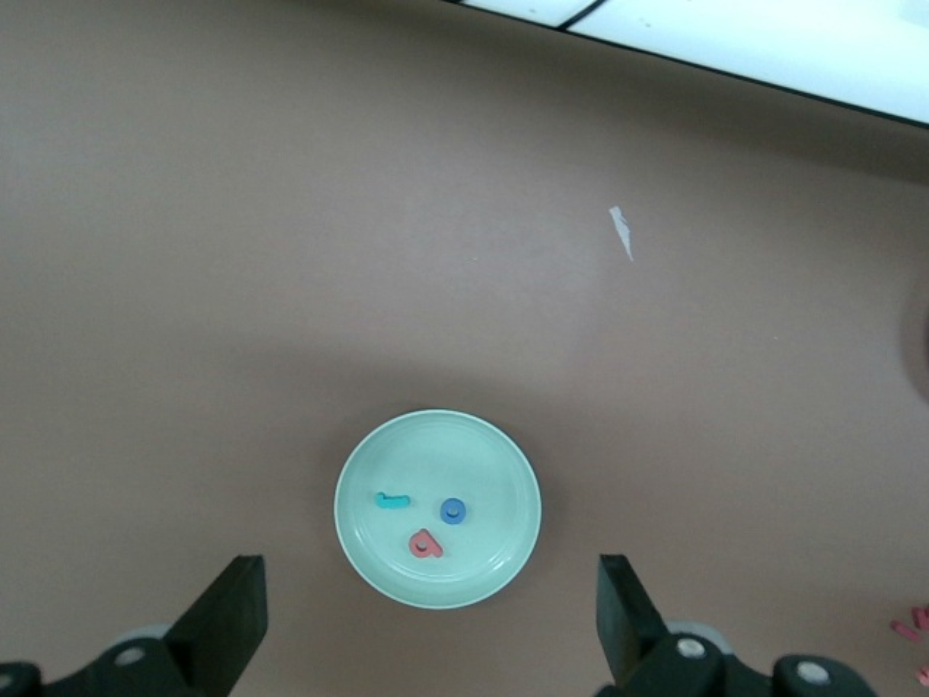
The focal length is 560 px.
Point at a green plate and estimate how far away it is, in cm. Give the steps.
Position in the image: (437, 478)
Edge pixels: (366, 437), (509, 580)
Span in the image = sqrt((509 - 366)**2 + (580 - 437)**2) = 202 px
Real span ~ 19.6 cm
Depth = focal length * real span / span in the image = 560 * 19.6 / 202 = 54.3 cm
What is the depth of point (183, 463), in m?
0.56
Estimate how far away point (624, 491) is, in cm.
56.0
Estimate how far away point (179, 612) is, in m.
0.57
